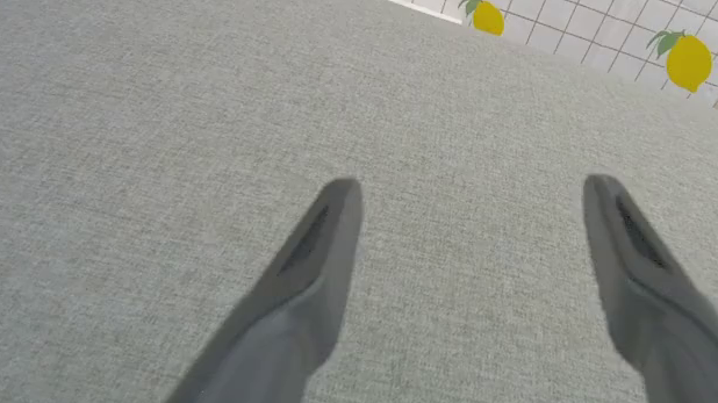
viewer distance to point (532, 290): 8.2 inches
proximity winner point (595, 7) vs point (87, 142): Point (87, 142)
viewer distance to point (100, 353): 6.7 inches
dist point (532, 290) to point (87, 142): 6.8 inches
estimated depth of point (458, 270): 8.2 inches
